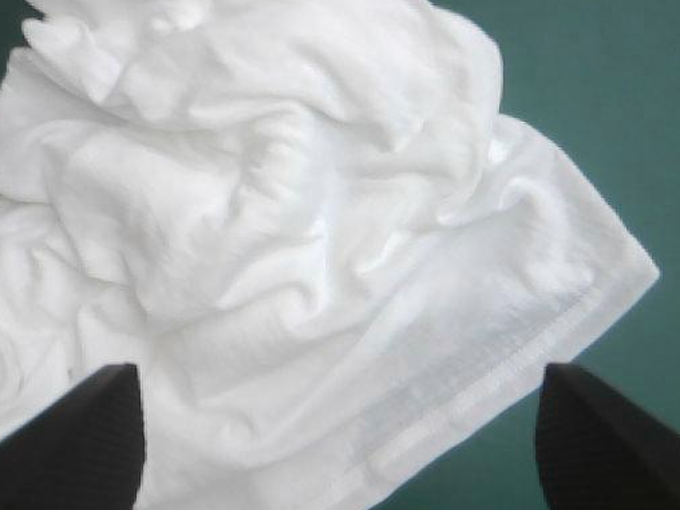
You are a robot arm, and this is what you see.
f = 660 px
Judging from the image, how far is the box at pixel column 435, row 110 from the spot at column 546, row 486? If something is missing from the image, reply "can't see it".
can't see it
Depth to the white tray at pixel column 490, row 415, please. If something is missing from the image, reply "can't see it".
can't see it
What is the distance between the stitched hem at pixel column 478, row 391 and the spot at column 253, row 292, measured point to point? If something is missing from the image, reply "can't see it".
It's about 0.114 m.
